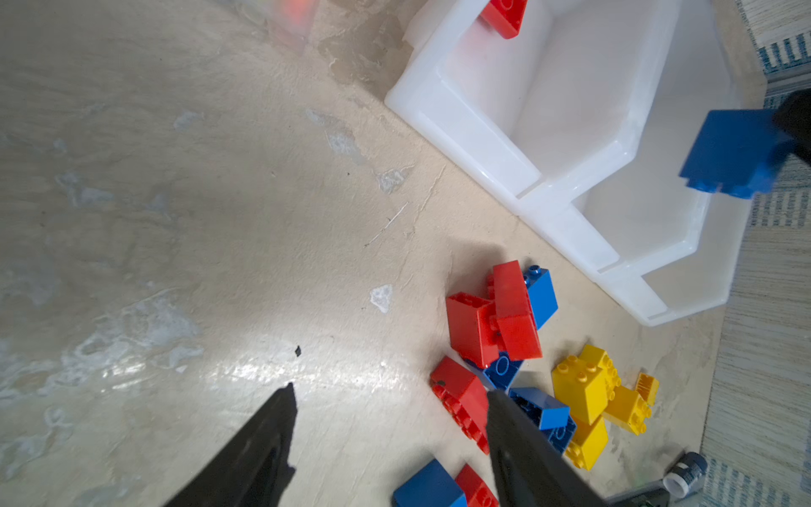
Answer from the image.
With y measured downward from the top of the image, whose center has the lower y number, the blue brick at (536,275) or the red lego at (457,386)?
Answer: the blue brick
Camera's-eye view: which sideways move, right or left, would risk hitting the blue brick at (536,275)?
Answer: right
